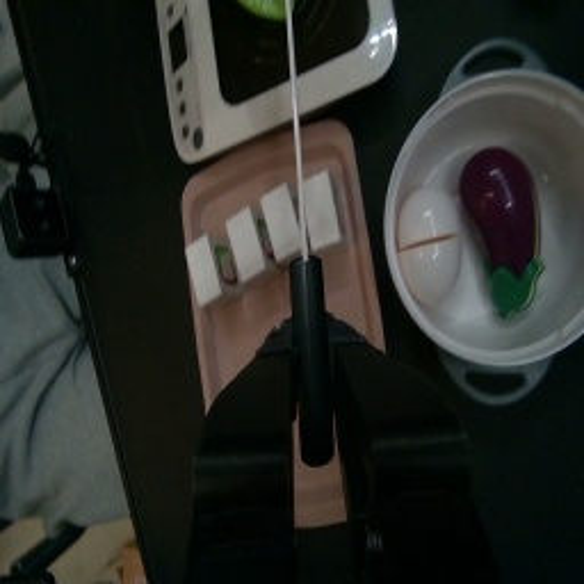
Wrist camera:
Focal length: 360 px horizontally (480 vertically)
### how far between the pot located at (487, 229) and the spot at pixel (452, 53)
97 mm

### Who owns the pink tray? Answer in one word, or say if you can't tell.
Unknown

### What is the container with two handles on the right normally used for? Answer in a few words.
Cooking food

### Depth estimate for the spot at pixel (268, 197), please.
237 mm

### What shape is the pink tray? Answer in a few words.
Rectangular with rounded corners

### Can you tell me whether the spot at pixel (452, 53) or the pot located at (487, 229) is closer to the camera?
the pot located at (487, 229)

